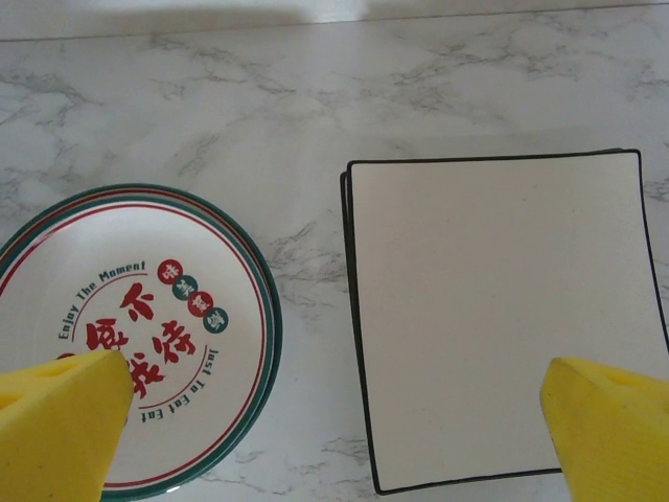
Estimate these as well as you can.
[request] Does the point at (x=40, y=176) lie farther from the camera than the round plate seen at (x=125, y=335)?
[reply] Yes
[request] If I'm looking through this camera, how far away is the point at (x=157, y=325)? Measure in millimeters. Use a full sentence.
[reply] From where the picture was taken, the point at (x=157, y=325) is about 262 millimeters away.
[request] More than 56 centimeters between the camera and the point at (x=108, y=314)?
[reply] No
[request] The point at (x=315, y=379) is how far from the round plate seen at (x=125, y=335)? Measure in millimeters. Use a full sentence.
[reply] The Euclidean distance from the round plate seen at (x=125, y=335) to the point at (x=315, y=379) measures 129 millimeters.
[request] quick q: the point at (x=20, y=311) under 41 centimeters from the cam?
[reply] Yes
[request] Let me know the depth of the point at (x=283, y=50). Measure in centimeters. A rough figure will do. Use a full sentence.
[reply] Seen from the camera, the point at (x=283, y=50) lies at a depth of 33 centimeters.
